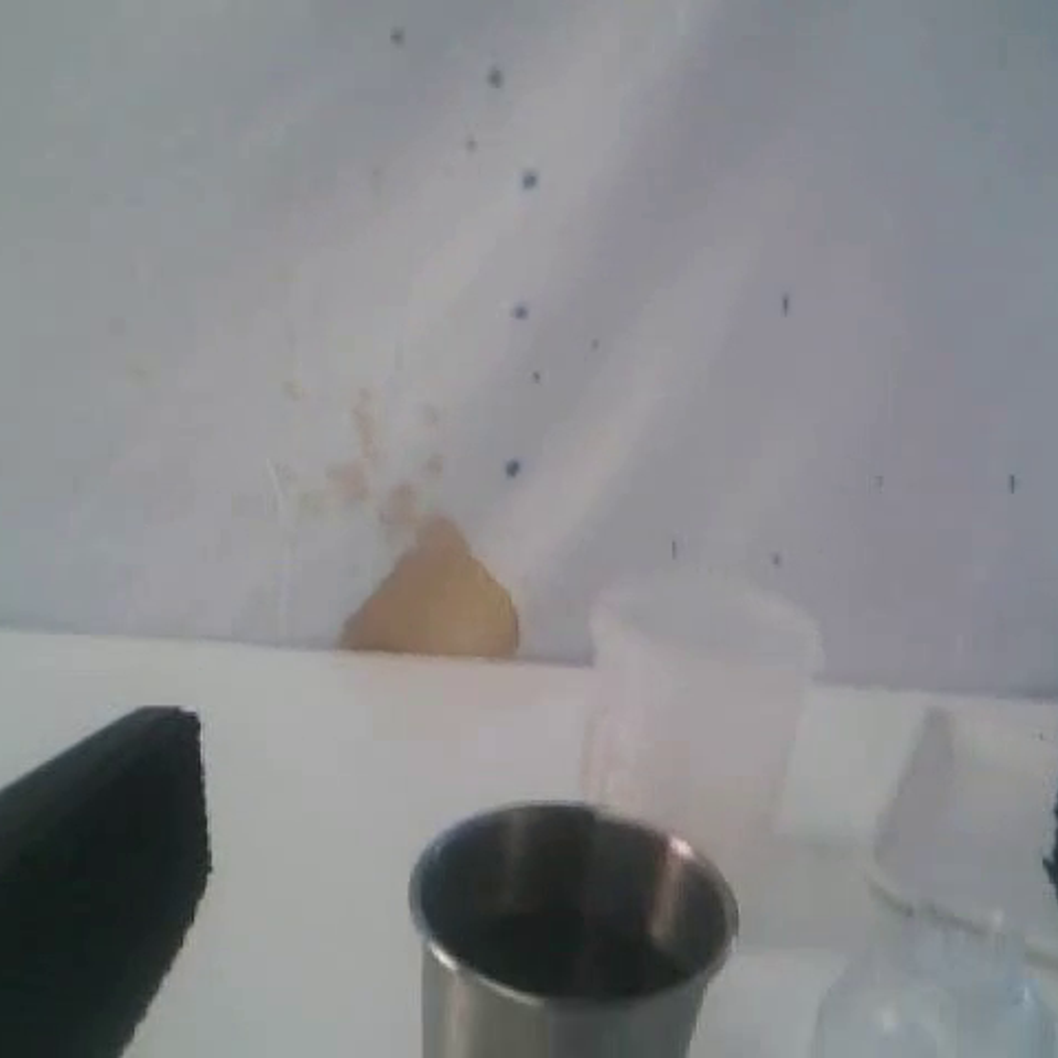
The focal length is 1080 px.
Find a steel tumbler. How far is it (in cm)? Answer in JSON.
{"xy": [571, 937], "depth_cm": 32.6}
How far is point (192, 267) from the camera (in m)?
0.589
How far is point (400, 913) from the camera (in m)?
0.459
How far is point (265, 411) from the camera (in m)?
0.620
